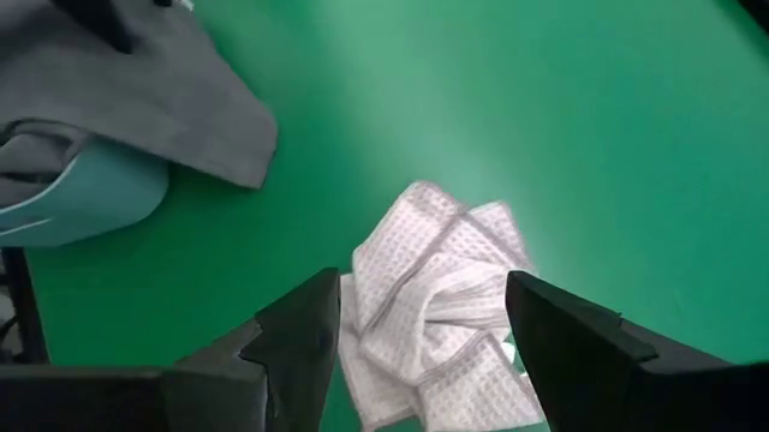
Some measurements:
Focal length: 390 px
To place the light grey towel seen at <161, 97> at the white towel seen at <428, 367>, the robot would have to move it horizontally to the right in the image.
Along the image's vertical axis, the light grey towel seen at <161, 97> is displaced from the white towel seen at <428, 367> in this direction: up.
